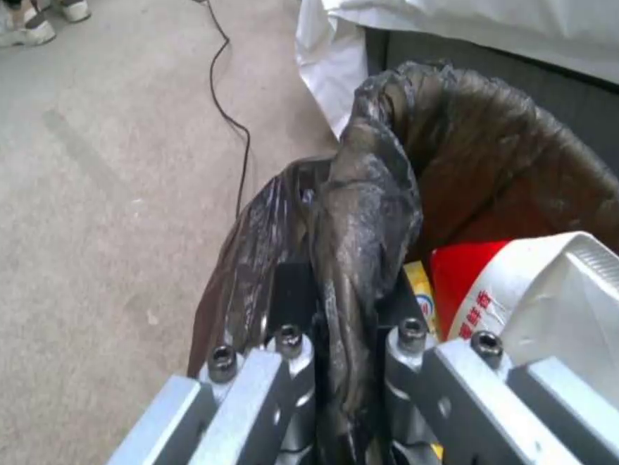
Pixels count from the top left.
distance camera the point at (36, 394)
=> 0.540 meters.
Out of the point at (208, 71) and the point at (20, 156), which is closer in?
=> The point at (20, 156).
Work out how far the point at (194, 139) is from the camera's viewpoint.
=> 0.922 meters.
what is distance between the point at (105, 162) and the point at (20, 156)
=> 0.248 meters.
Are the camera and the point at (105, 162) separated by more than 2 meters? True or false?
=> False.
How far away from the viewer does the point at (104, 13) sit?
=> 1.436 meters.
